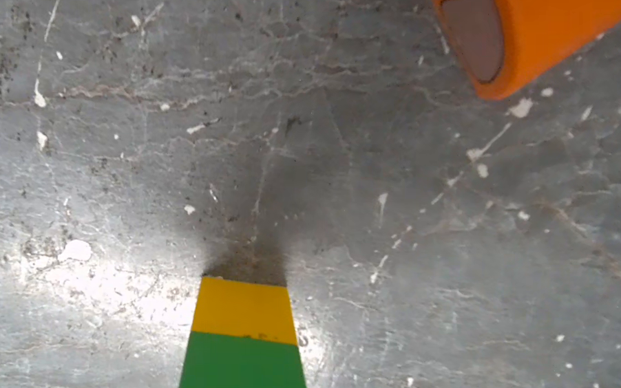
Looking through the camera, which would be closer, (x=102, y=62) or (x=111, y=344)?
(x=102, y=62)

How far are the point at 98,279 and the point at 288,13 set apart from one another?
108mm

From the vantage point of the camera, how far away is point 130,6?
14.2cm

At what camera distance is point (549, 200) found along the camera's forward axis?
0.174m

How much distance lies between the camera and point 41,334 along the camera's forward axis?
0.161m

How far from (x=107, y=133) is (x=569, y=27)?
13.1 cm

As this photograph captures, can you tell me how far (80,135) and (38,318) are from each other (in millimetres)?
70

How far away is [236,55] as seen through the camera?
0.150 meters

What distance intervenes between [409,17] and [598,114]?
0.219 feet

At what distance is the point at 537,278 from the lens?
0.180 metres

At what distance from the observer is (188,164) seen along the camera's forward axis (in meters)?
0.155

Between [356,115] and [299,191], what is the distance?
29 millimetres

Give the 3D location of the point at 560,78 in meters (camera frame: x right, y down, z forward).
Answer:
(0.073, -0.031, 0.166)

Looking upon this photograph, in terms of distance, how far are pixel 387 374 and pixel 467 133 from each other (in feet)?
0.285

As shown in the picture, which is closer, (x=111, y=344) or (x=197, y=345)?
(x=197, y=345)

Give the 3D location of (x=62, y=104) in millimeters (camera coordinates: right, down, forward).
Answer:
(-83, -28, 145)

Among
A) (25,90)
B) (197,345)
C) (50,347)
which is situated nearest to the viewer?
(197,345)

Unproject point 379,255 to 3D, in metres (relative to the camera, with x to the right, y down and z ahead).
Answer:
(0.022, 0.021, 0.171)

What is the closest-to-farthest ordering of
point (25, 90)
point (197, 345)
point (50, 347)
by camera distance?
point (197, 345), point (25, 90), point (50, 347)

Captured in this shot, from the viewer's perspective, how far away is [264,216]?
0.533ft

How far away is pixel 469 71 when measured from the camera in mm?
157

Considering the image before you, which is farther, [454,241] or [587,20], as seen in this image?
[454,241]

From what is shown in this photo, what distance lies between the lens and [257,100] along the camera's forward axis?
0.154 meters
